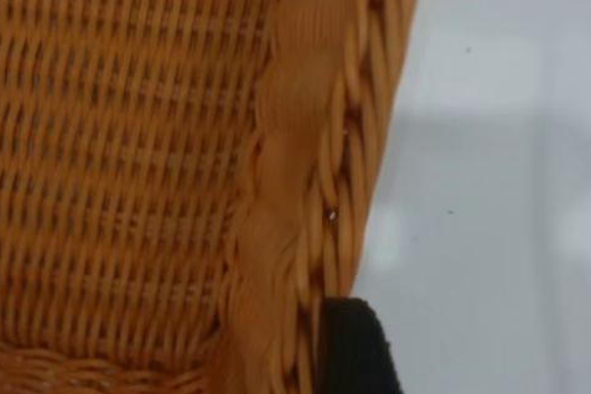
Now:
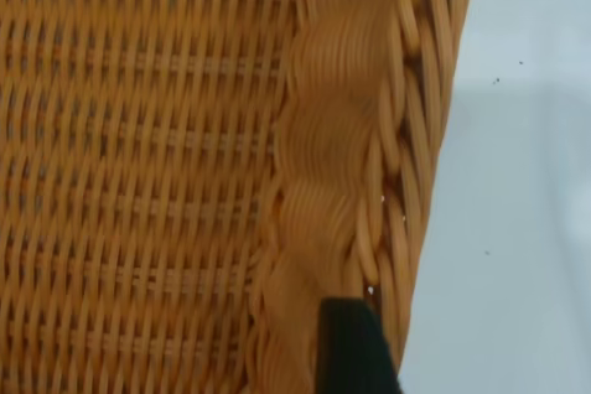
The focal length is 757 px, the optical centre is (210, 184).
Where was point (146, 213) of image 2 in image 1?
[132, 161]
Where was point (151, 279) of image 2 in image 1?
[133, 224]
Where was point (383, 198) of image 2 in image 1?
[343, 126]
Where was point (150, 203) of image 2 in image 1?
[136, 152]
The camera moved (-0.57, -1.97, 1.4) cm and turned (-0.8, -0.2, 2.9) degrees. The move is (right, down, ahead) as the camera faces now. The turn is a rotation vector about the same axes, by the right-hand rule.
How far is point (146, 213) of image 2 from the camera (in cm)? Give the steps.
In image 1: (132, 161)
Lens distortion: small
With the camera's turn undone = (132, 161) rotated by (0.8, 0.2, -2.9) degrees = (133, 154)
Disparity in y = 154 - 213 = -59 px
Pixels from centre = 154 - 184 = -30 px
Depth = (focal length · move down - pixels from centre · move ahead) / disparity = (757 · (-1.97) - (-30) · 1.4) / (-59) = (-1491.29 - (-42)) / (-59) = -1449.29 / (-59) = 24.6 cm
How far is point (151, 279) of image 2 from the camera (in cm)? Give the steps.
In image 1: (133, 224)
Lens distortion: small
With the camera's turn undone = (133, 224) rotated by (0.8, 0.2, -2.9) degrees = (138, 217)
Disparity in y = 217 - 279 = -62 px
Pixels from centre = 217 - 184 = 33 px
Depth = (focal length · move down - pixels from centre · move ahead) / disparity = (757 · (-1.97) - 33 · 1.4) / (-62) = (-1491.29 - 46.2) / (-62) = -1537.49 / (-62) = 24.8 cm
